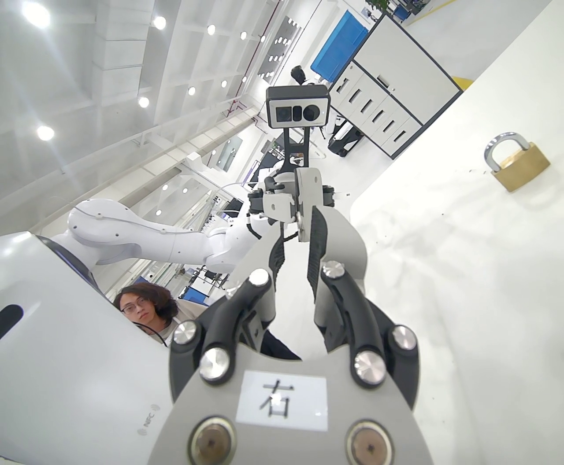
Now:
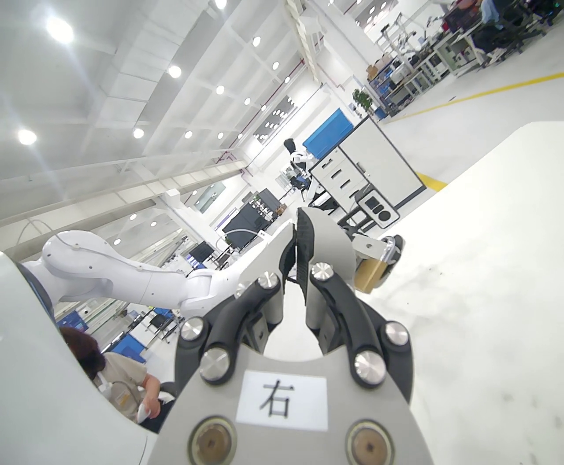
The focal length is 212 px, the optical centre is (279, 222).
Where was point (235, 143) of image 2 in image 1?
[241, 89]
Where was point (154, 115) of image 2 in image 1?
[153, 78]
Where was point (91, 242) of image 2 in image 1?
[113, 210]
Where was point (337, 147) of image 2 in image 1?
[352, 61]
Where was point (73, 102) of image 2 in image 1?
[74, 86]
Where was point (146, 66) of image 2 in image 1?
[129, 25]
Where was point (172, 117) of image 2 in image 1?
[170, 76]
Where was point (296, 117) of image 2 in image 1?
[302, 40]
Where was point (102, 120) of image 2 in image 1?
[106, 97]
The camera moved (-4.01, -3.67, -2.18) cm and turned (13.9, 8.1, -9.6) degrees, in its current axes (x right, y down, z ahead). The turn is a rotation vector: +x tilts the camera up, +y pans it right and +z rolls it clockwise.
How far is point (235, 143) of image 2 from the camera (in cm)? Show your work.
Same point in image 1: (241, 89)
Lens distortion: small
Without the rotation = (241, 89) rotated by (-13.9, -8.1, 9.6) degrees = (232, 143)
Disparity in x = 232 - 235 = -3 px, too small to triangulate
Depth by eye ≈ 610.4 cm
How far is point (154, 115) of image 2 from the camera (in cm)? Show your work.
Same point in image 1: (153, 78)
Lens distortion: too large to triangulate
Depth by eye ≈ 373.7 cm
